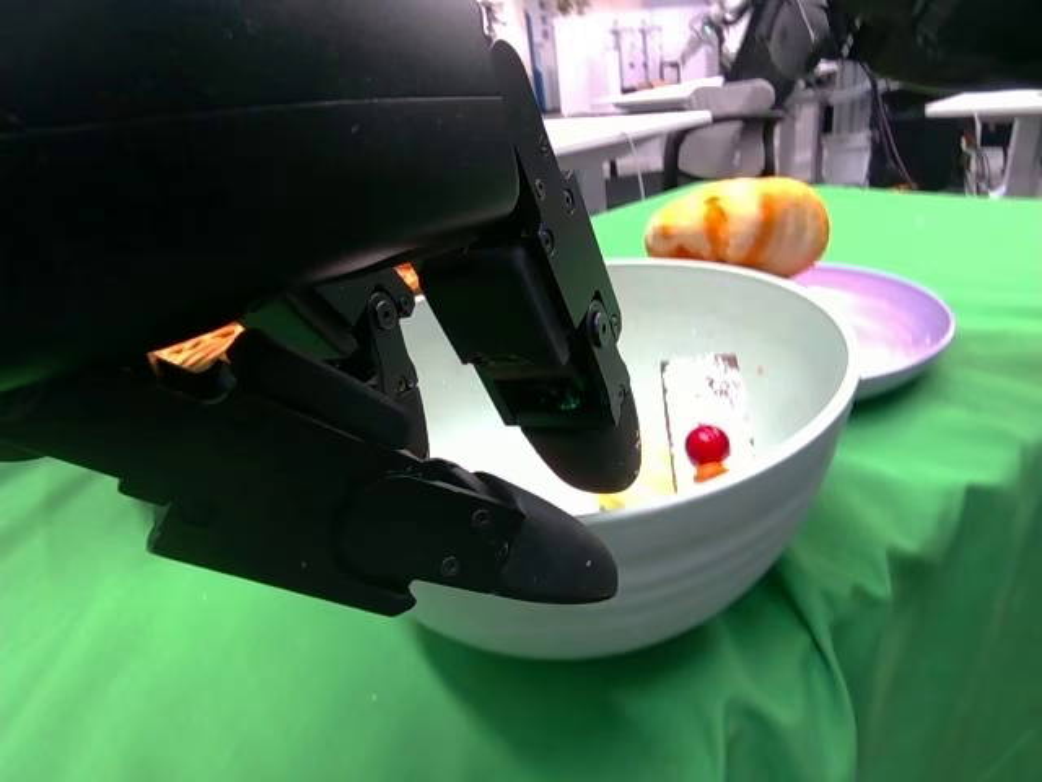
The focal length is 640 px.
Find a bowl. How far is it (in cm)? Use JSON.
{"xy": [766, 473], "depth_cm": 15.3}
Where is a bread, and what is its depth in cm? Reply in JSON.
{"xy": [736, 222], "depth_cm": 35.7}
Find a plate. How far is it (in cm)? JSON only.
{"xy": [899, 318], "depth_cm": 40.4}
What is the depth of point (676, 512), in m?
0.147
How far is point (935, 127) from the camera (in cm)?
245.5
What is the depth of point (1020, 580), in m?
0.313
